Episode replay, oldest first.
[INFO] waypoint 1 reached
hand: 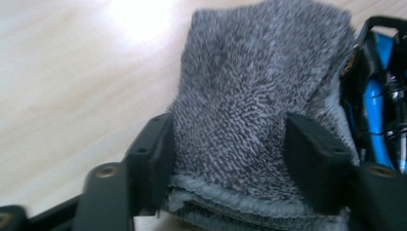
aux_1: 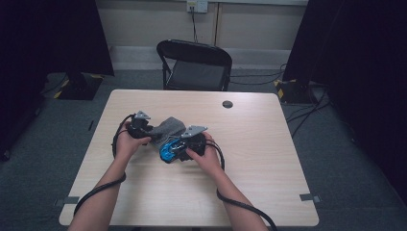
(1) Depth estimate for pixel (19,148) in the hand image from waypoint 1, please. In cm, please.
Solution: 12.5
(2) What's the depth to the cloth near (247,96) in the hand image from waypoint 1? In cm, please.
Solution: 10.1
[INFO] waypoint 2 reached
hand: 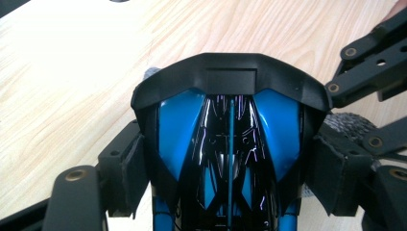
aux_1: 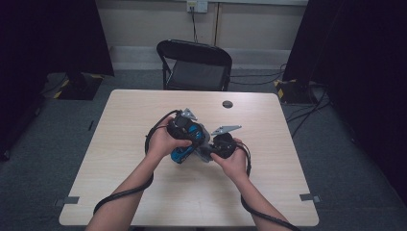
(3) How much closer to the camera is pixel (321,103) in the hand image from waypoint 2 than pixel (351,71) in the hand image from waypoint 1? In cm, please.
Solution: 6.0
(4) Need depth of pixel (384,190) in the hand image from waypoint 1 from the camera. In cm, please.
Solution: 5.6
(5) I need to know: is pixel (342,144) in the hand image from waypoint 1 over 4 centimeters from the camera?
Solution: yes
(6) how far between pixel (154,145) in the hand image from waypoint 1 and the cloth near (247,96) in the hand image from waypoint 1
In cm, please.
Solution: 4.9
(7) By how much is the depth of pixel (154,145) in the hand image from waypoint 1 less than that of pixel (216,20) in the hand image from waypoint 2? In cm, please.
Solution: 20.7
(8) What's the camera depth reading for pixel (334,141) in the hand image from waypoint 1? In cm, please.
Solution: 7.3
